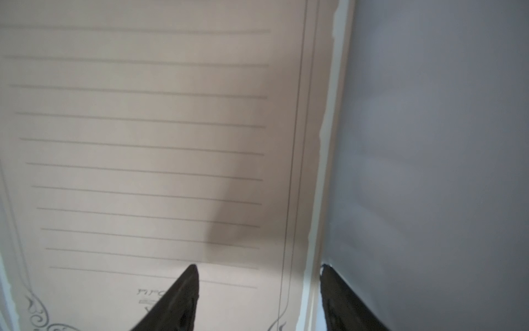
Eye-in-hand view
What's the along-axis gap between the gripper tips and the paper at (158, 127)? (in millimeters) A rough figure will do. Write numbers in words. twenty-two millimetres
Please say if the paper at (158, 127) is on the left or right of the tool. left
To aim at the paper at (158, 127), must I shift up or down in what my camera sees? up
